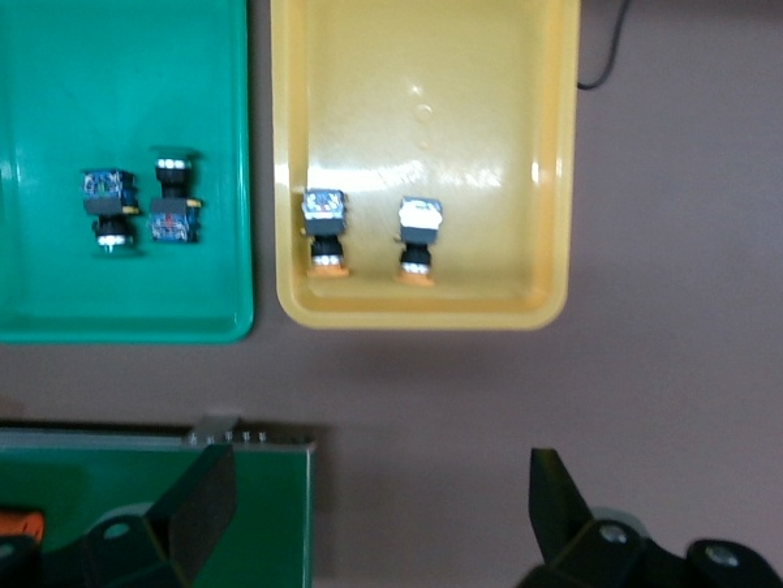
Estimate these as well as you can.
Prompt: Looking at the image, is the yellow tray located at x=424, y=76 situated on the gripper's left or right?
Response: Going by the photo, right.

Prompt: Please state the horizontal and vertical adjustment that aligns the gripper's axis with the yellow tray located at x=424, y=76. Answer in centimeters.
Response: It's 1.7 centimeters right and 20.9 centimeters up.

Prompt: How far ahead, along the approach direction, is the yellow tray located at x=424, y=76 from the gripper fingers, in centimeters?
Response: 32.7 centimeters.

